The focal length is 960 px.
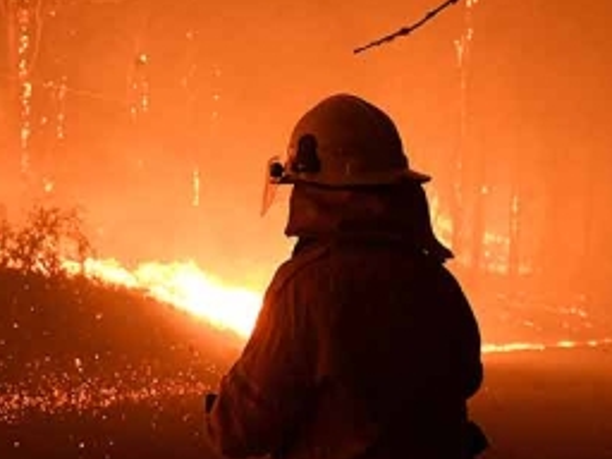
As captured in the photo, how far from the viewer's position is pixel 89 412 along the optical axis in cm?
1320

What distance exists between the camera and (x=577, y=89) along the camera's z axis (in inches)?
2252

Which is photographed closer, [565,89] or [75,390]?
[75,390]

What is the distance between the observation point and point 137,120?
151 ft

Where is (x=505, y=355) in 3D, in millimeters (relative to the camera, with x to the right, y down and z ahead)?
(6467, 4172, 32486)

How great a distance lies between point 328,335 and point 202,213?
4631 centimetres

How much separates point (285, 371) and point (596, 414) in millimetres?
16592

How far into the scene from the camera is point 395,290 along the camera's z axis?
255 centimetres

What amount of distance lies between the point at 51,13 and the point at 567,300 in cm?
3021

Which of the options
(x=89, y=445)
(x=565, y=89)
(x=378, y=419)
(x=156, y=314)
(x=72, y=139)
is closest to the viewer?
(x=378, y=419)

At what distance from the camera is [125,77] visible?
46081 mm

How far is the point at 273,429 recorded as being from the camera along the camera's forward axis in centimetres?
248

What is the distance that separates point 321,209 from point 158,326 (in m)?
16.7

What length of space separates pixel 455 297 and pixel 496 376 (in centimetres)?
2189

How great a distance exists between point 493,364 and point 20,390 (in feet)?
56.5

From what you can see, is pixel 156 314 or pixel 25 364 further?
pixel 156 314

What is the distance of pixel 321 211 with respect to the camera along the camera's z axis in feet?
8.79

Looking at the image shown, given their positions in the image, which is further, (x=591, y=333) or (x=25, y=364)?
(x=591, y=333)

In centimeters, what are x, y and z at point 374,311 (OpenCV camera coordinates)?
(17, 21, 249)

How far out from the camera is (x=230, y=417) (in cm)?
253

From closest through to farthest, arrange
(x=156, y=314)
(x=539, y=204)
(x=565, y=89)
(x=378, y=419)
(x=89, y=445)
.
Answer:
(x=378, y=419) → (x=89, y=445) → (x=156, y=314) → (x=565, y=89) → (x=539, y=204)

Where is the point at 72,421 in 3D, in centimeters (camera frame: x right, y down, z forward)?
(-310, 256, 1242)

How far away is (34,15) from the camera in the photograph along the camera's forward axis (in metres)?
39.3
